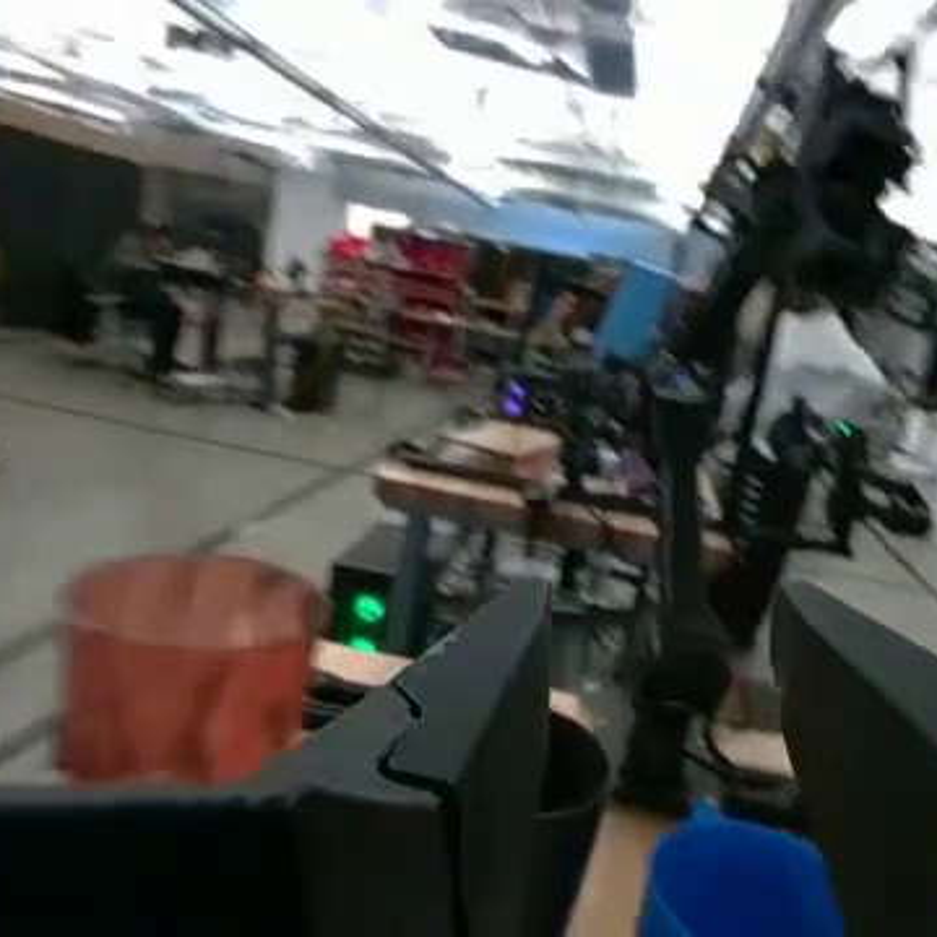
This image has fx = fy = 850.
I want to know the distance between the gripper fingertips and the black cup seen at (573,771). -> 22.3 cm.
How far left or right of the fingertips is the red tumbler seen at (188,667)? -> Left: 14.3 cm.
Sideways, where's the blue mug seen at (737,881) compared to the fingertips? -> Right: 4.5 cm.
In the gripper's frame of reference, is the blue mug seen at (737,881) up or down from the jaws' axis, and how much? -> Down: 21.2 cm.
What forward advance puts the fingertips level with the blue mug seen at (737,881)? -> 16.5 cm.
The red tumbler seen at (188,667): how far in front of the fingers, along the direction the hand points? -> 13.5 cm.
